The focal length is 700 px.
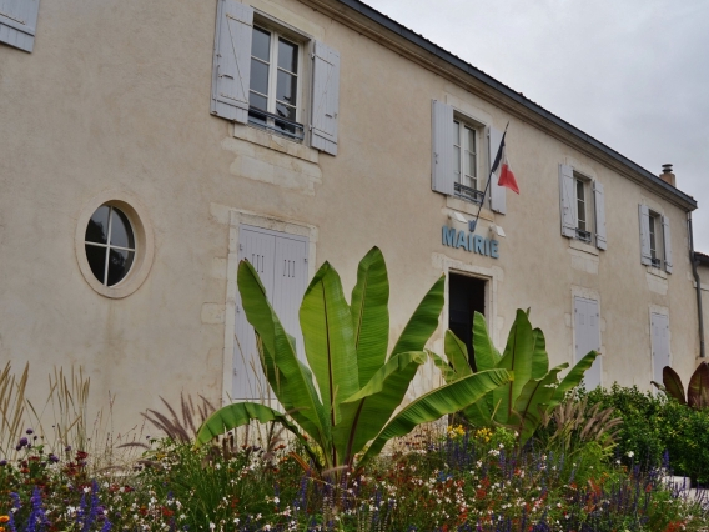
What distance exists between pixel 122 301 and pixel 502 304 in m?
5.58

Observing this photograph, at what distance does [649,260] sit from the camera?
13.8 metres

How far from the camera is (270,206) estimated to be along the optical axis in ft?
23.2

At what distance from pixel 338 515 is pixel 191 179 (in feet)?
12.4

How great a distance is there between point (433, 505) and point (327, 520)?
2.12ft

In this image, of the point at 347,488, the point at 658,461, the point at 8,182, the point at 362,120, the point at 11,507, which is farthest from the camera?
the point at 362,120

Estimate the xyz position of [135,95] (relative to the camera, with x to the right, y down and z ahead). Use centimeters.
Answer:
(-191, -149, 623)

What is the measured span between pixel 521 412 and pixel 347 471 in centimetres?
288

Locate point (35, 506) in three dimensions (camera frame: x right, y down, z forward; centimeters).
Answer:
(-137, 104, 309)

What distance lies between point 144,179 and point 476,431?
368 centimetres

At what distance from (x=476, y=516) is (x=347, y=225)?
14.2ft

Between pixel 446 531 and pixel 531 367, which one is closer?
pixel 446 531

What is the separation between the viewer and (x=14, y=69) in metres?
5.51

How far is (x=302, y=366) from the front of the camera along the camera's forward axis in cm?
464

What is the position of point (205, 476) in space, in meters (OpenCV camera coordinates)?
(-0.82, 1.16, 3.90)

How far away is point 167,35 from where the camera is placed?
21.4ft

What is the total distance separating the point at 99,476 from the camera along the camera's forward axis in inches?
174

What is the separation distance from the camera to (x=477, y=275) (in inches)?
373

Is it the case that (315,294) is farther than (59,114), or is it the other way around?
(59,114)

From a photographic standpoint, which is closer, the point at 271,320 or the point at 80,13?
the point at 271,320

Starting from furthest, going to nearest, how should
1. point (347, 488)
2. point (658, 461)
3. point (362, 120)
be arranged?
point (362, 120) > point (658, 461) > point (347, 488)

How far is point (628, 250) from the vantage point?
43.2 feet

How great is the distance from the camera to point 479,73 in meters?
9.96
